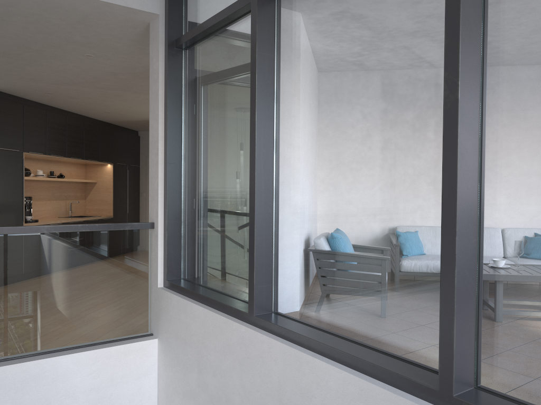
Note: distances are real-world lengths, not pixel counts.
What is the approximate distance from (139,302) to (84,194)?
6484 mm

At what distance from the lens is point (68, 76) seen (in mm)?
5572

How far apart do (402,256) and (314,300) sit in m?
0.62

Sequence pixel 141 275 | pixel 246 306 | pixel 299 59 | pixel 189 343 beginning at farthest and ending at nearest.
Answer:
pixel 141 275 → pixel 189 343 → pixel 246 306 → pixel 299 59

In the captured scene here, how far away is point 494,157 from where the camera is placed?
5.23ft

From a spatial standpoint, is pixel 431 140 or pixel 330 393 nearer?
pixel 431 140

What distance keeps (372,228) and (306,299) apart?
0.60m

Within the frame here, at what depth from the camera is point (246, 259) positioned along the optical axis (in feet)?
9.48

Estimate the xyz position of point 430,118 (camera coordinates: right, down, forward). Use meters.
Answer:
(0.62, -0.32, 1.80)

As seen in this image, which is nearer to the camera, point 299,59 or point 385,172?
point 385,172

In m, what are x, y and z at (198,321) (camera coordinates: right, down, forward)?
(-0.47, 0.78, 3.06)

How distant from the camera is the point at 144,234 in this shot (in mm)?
3661

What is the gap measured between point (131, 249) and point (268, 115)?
5.50 feet

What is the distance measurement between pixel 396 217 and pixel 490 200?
41 centimetres

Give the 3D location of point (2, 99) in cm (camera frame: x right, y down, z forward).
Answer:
(-366, -141, 641)

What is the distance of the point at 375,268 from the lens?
203 centimetres

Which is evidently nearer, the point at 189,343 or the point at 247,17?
the point at 247,17

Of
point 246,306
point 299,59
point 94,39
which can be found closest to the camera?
point 299,59

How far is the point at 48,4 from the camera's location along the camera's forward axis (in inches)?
134

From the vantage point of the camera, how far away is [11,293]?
314 cm

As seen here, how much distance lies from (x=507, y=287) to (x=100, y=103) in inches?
272

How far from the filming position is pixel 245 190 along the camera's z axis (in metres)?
2.90

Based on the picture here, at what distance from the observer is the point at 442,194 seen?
1619 millimetres
